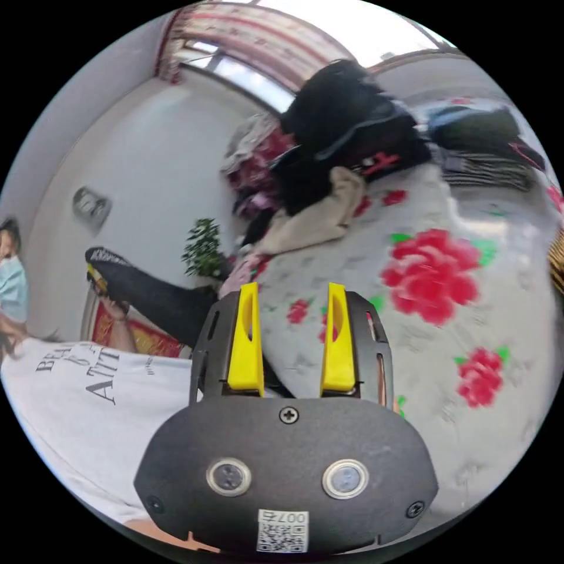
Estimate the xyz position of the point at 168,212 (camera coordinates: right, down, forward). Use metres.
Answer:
(-1.094, -0.726, 1.253)

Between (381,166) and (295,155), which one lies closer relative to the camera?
(381,166)

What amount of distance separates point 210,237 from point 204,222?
11.1 cm

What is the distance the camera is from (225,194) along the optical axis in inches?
57.63

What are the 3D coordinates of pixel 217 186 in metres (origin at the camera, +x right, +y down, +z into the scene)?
(-0.663, -1.030, 1.410)

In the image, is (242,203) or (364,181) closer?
(364,181)

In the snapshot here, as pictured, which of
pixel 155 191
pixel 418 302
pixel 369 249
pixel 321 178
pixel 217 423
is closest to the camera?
pixel 217 423

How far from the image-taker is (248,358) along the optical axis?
68mm

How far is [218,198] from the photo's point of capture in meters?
1.442

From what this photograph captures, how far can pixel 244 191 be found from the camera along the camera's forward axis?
1.311m

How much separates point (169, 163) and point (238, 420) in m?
1.996

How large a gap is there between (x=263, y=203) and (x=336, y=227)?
93.1 centimetres

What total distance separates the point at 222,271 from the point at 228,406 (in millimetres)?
1154

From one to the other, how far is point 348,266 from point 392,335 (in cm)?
23.5

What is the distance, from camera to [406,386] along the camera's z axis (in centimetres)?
19.1

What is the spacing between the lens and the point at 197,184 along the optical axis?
131.3cm

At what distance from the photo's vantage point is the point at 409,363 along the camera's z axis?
0.207 metres

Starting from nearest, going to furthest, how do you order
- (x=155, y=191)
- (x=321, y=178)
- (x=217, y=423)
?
(x=217, y=423) < (x=321, y=178) < (x=155, y=191)

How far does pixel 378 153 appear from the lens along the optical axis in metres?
0.392

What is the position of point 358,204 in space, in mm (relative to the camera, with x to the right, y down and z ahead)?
(267, -301, 514)

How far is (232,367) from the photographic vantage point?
0.211 ft

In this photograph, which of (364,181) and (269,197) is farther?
(269,197)

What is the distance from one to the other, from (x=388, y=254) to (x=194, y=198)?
1.691 meters
